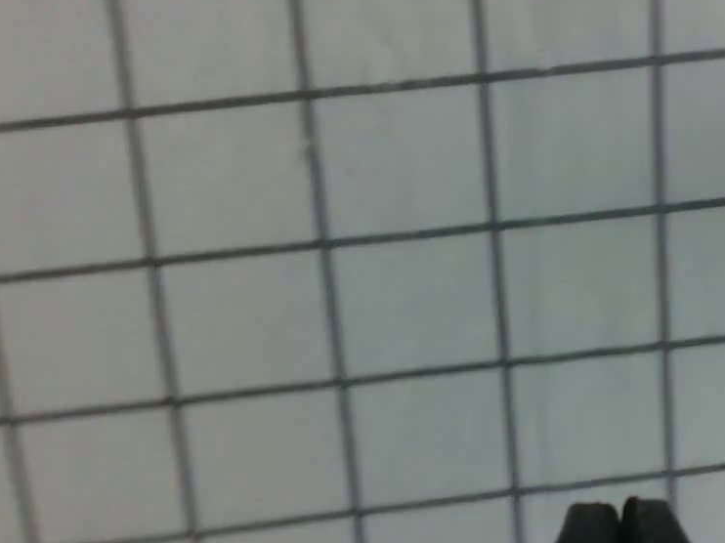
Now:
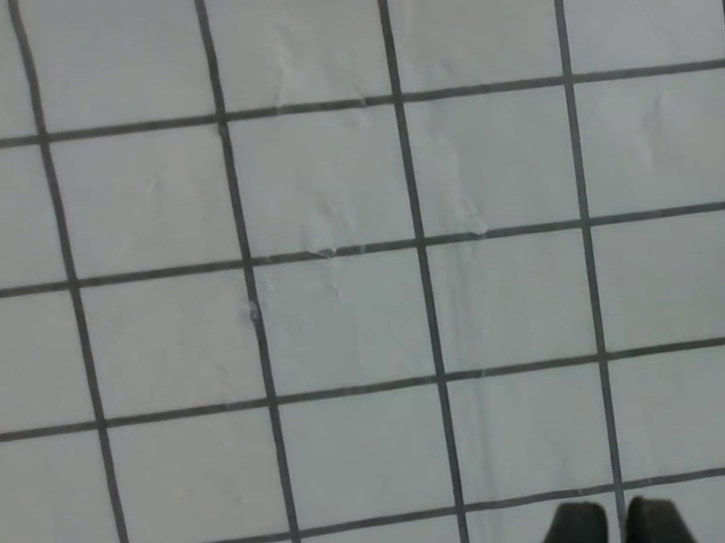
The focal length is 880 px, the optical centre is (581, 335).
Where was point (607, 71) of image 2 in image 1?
out of view
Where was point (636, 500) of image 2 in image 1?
on the gripper
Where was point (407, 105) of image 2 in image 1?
out of view
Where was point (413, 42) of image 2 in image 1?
out of view
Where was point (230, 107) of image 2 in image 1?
out of view
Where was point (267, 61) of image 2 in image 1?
out of view
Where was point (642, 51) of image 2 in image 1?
out of view
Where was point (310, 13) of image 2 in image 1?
out of view
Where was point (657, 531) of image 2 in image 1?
on the gripper
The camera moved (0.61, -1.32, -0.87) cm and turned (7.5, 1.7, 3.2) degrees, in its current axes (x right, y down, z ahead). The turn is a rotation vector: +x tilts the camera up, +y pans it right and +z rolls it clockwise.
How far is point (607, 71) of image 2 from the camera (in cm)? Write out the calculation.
Same point in image 1: out of view, so can't triangulate
Estimated depth ≈ 25.4 cm
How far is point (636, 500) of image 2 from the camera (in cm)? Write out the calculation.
Same point in image 1: it moves with the camera, so can't triangulate
Estimated depth ≈ 11.5 cm
